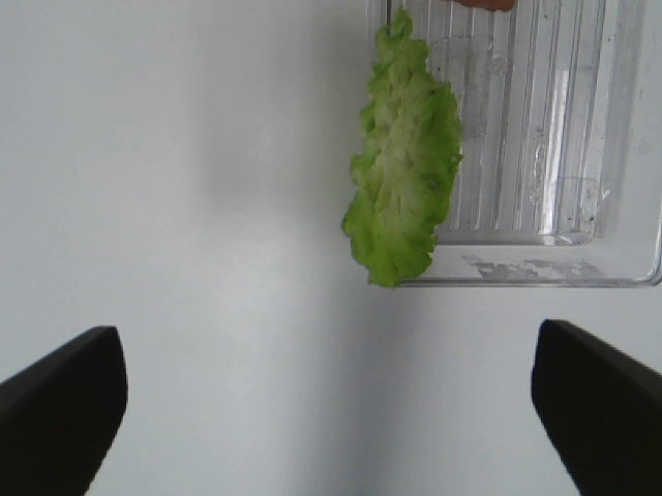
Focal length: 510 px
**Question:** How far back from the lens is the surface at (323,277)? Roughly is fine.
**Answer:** I'd say 0.28 meters.

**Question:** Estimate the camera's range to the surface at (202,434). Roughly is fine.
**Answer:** Its depth is about 0.29 meters.

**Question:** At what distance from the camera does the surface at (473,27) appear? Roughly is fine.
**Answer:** 0.26 meters.

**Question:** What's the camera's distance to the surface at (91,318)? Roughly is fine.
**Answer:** I'd estimate 0.27 meters.

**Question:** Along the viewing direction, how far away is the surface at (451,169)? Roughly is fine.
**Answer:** Approximately 0.26 meters.

